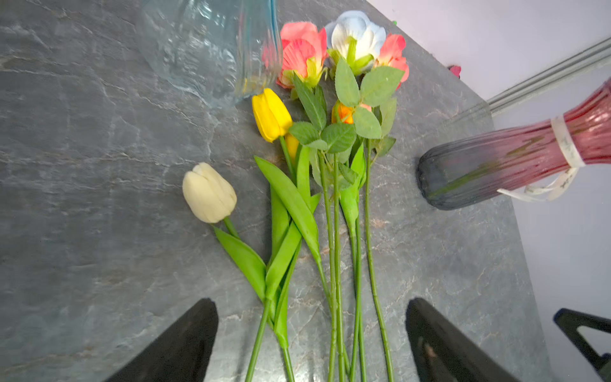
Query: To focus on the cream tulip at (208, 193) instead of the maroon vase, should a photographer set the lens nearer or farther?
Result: Nearer.
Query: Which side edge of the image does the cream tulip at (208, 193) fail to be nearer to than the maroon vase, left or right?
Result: Right.
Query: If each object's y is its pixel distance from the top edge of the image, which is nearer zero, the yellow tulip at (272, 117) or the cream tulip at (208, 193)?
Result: The yellow tulip.
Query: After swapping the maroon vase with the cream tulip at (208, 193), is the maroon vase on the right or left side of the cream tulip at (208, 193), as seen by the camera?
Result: Left.
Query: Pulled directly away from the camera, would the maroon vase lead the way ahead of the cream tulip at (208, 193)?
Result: Yes.
